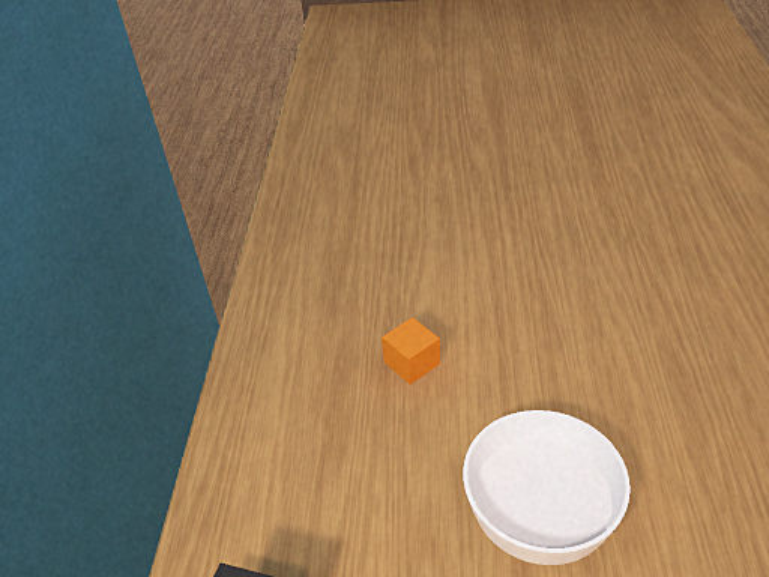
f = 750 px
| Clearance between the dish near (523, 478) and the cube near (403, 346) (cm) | 7.4 cm |
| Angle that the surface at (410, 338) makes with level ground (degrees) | 0 deg |
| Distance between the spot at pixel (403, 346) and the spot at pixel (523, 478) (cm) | 12.0 cm |
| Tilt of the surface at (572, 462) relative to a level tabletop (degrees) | 0 deg |
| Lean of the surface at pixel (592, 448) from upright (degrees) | 13 deg |
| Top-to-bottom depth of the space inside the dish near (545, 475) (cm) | 2.1 cm |
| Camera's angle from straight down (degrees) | 47 deg |
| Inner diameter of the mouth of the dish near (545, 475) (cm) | 9.1 cm |
